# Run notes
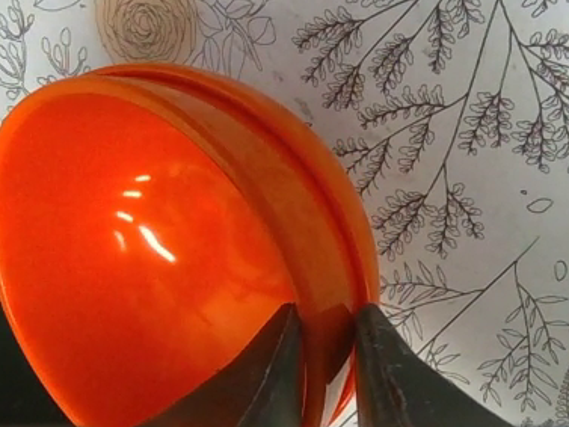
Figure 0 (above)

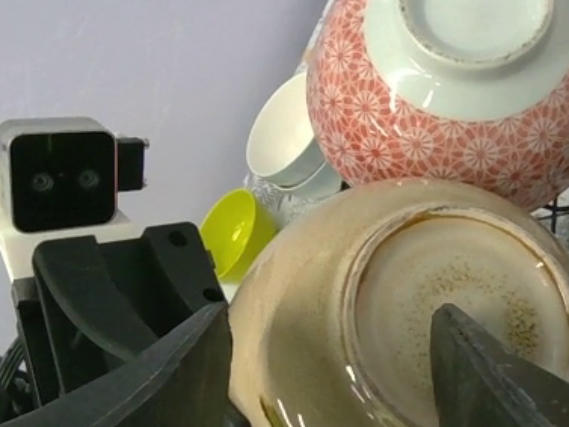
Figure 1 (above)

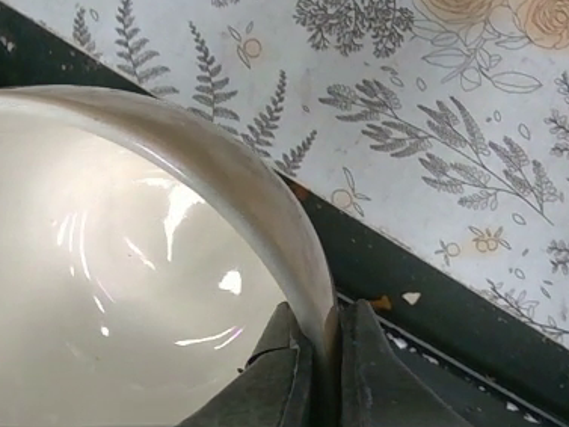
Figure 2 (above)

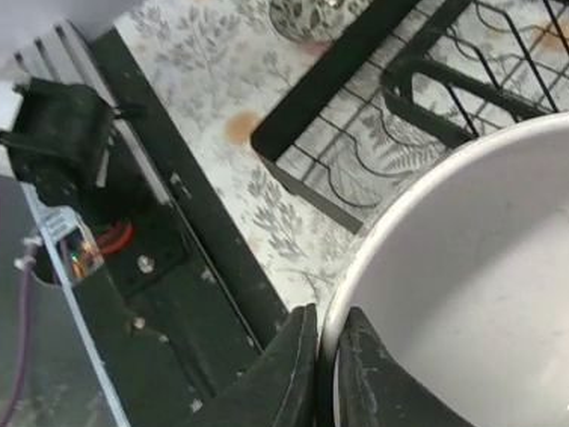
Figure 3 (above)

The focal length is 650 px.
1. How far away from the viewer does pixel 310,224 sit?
About 57 centimeters.
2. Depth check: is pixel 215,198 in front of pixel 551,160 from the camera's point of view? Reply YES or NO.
NO.
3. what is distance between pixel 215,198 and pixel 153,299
About 11 centimeters.
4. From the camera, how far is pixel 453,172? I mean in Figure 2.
About 27 centimeters.
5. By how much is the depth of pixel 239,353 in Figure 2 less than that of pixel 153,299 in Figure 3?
40 centimeters.
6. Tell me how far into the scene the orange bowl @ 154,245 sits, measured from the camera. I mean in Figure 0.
About 21 centimeters.
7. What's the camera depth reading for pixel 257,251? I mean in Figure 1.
About 70 centimeters.
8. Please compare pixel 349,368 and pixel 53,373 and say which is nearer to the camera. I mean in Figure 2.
Pixel 349,368.
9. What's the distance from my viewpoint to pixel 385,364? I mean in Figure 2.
About 10 centimeters.
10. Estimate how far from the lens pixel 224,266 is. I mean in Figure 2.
About 17 centimeters.
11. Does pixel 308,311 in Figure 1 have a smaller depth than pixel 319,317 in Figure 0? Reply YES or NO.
NO.
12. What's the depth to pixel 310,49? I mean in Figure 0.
About 20 centimeters.
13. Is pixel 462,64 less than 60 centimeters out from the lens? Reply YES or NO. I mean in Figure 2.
YES.
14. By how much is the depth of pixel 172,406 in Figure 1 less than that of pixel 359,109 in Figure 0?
10 centimeters.
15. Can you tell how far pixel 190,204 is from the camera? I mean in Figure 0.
About 20 centimeters.
